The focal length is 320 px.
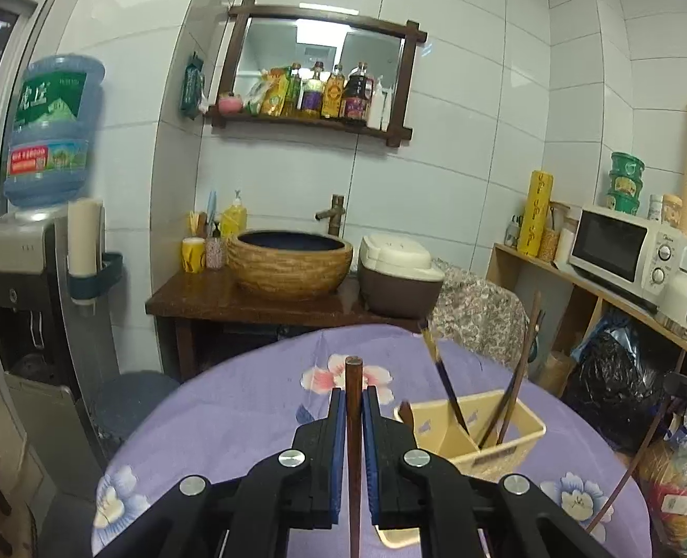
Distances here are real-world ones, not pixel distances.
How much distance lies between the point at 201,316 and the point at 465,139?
1206 mm

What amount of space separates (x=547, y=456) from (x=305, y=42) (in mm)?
1463

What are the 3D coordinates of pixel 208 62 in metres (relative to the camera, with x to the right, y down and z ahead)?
(-0.490, -0.800, 0.895)

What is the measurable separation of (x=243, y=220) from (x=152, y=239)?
400 mm

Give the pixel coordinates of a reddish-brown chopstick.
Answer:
[354,466]

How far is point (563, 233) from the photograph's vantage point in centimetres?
105.6

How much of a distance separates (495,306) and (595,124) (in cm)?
94.9

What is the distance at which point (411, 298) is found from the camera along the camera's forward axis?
0.841 metres

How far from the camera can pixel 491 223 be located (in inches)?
52.84

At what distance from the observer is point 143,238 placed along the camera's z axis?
0.766 metres

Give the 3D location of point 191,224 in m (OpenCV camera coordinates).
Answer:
(-0.565, -0.216, 1.099)

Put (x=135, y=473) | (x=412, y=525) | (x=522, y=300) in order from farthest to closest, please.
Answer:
(x=522, y=300), (x=135, y=473), (x=412, y=525)

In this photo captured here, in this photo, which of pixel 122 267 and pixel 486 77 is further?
pixel 486 77

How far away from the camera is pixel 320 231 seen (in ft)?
4.090

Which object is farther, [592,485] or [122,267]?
[122,267]

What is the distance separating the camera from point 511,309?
93.1 cm

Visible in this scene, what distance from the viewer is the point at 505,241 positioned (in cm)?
136.9

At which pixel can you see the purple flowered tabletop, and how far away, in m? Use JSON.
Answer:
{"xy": [228, 414], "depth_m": 0.415}

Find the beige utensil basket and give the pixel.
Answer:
(521, 437)

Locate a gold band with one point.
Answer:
[432, 347]

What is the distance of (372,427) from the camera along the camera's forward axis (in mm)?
94
